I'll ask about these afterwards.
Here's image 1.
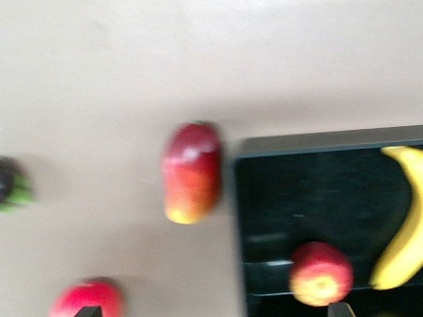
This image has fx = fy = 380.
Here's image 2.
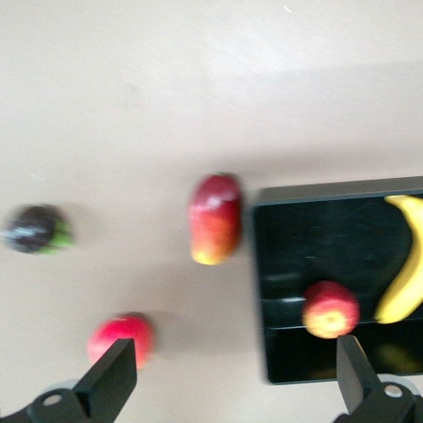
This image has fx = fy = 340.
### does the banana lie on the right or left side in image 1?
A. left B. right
B.

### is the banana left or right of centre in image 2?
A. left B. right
B.

